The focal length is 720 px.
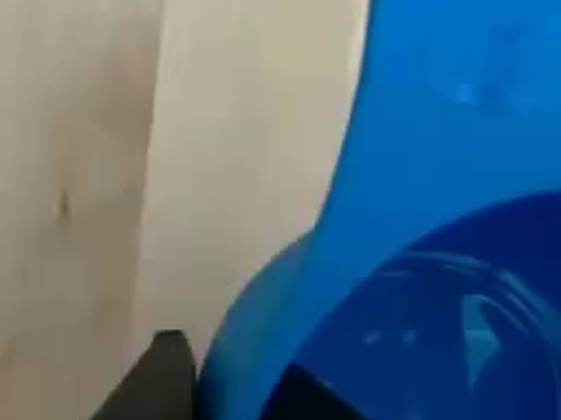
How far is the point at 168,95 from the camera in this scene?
6.38 inches

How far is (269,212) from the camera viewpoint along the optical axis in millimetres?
174

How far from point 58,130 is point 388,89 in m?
0.089

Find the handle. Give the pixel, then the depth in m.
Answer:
(537, 14), 0.086 m

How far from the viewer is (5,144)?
0.141 meters

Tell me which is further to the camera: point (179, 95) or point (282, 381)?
point (179, 95)

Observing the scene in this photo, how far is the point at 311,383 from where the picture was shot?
3.46 inches

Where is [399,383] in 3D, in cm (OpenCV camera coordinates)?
(1.9, 3.0, 12.8)

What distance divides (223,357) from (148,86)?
84 mm

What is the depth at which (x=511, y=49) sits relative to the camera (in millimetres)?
85

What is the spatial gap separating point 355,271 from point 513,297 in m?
0.062

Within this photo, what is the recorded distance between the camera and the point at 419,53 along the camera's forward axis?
0.268 feet

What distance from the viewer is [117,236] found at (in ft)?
0.500

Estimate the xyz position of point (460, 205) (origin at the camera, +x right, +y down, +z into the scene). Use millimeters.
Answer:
(18, 0, 82)

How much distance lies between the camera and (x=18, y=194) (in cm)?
14.1

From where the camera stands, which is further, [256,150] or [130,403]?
[256,150]

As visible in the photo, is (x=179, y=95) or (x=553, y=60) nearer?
(x=553, y=60)

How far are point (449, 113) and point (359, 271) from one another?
0.78 inches
